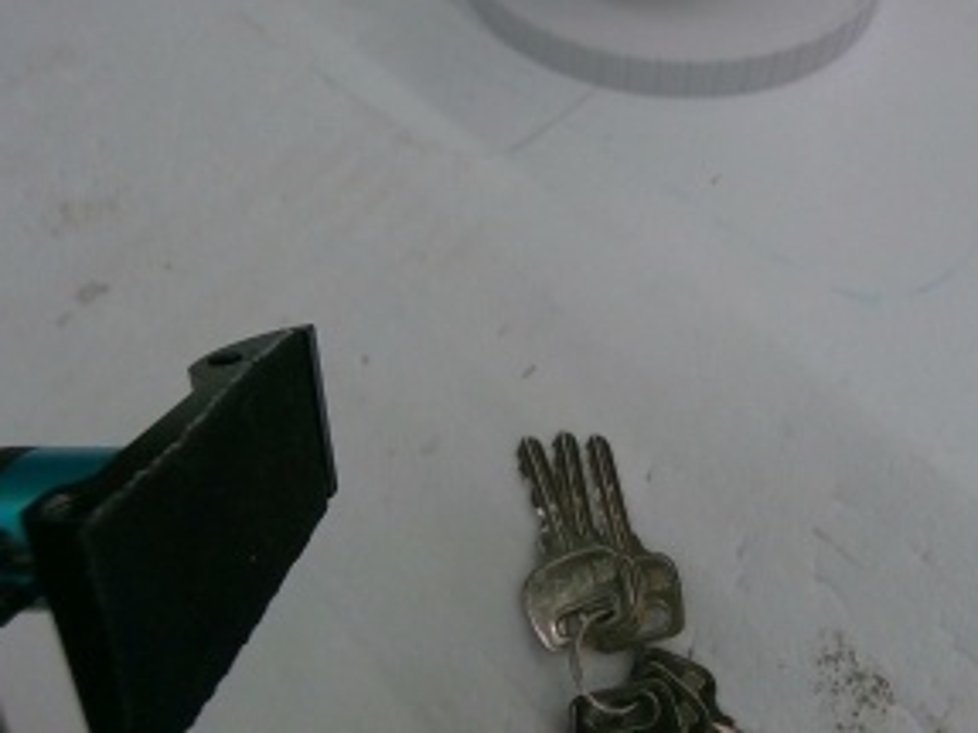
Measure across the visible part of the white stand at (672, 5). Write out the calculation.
Real size: about 14.4 cm
Opposite edges: (475, 5), (874, 5)
Size in pixels = 874 - 475 = 399 px
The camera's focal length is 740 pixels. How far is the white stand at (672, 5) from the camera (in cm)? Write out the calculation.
Distance from the camera = focal length * real size / size in pixels = 740 * 14.4 / 399 = 26.7 cm
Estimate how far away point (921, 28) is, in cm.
27.7
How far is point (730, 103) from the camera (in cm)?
25.5
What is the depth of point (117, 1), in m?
0.271
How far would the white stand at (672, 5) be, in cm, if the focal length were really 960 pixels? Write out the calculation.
Distance from the camera = focal length * real size / size in pixels = 960 * 14.4 / 399 = 34.6 cm
